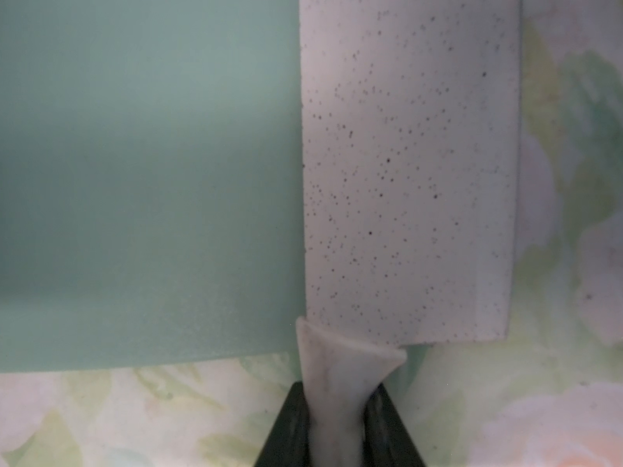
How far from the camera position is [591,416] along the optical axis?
0.295ft

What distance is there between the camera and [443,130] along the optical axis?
0.084 meters

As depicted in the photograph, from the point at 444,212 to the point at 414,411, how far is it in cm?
6.9

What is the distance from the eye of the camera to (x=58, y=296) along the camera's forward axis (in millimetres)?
101

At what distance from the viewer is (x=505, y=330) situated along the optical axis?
0.286ft

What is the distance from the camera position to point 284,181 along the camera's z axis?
0.091 metres

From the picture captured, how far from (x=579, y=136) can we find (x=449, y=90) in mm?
46

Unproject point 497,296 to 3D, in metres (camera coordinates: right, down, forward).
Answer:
(0.064, 0.020, 0.086)

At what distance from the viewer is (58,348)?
0.104 m

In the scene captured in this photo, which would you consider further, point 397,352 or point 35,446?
point 35,446

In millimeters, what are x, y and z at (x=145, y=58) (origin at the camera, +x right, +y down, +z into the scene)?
(-54, -53, 89)

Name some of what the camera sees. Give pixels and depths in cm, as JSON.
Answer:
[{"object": "knife", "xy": [406, 169], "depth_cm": 8.7}, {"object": "cutting board", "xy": [114, 161], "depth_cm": 9.4}]

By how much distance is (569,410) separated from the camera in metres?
0.091

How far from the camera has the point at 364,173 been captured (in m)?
0.088

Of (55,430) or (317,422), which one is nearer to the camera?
(317,422)

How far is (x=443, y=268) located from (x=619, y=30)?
3.49 inches

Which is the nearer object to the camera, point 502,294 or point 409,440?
point 409,440

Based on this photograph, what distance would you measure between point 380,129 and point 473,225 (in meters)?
0.043
